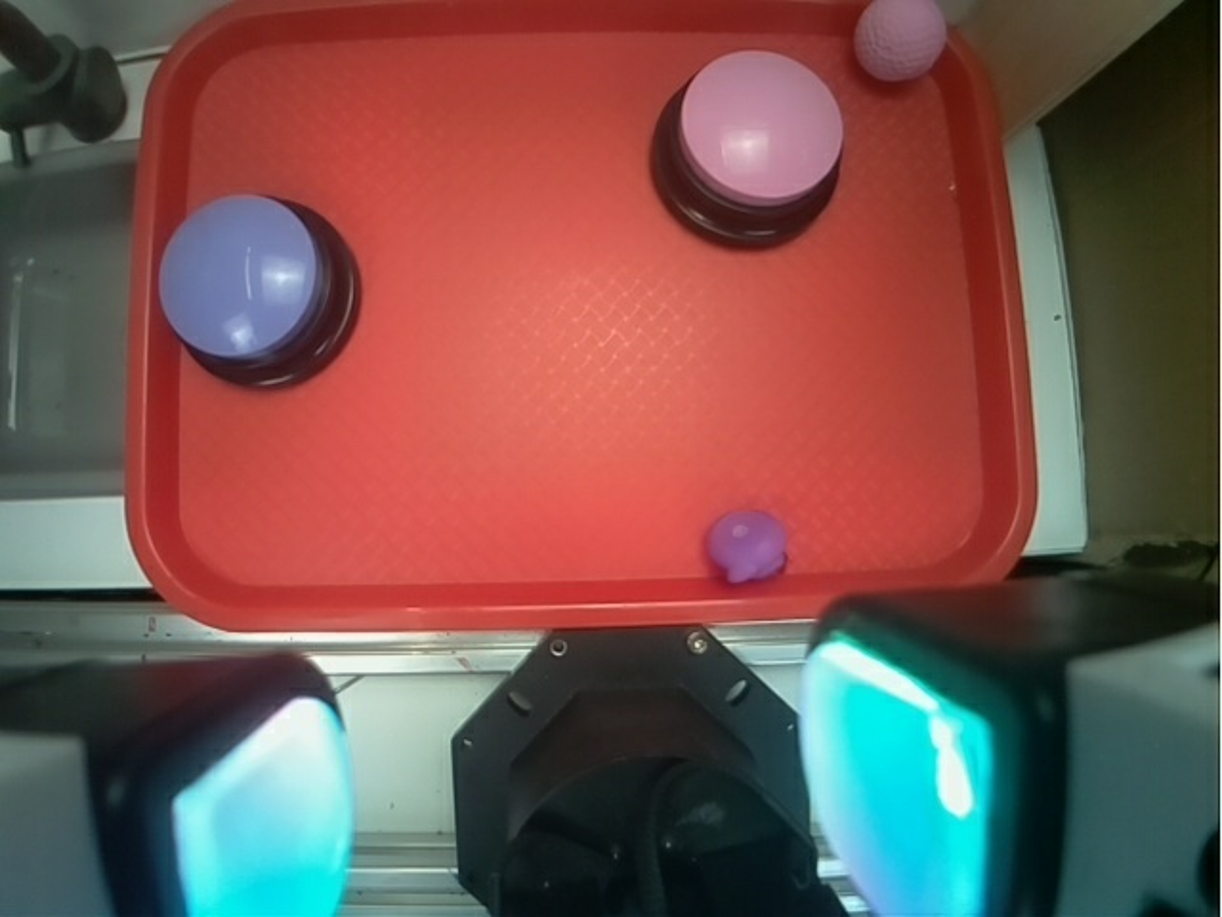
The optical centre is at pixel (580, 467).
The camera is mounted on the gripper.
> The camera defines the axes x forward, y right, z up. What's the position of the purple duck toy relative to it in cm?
27.1, 7.3, -3.1
